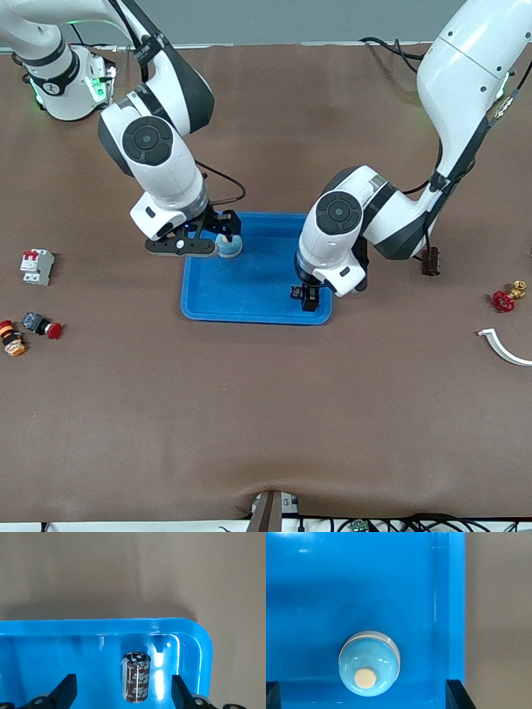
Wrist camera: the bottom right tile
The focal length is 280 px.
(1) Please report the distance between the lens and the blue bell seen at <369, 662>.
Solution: I'd say 26.7 centimetres.
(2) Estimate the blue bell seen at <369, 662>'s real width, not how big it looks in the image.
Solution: I'd put it at 6.2 centimetres.
